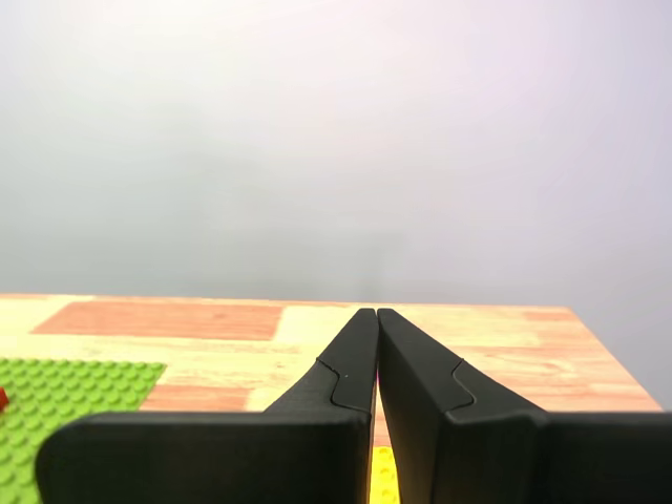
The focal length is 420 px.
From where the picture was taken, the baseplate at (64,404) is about 0.364 meters away.
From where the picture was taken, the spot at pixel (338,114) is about 0.947 meters away.
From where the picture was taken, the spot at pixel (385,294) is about 1.104 meters away.
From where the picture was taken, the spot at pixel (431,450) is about 0.064 meters away.
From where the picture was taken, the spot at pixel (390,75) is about 0.910 meters away.
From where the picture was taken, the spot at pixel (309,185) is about 1.013 meters away.
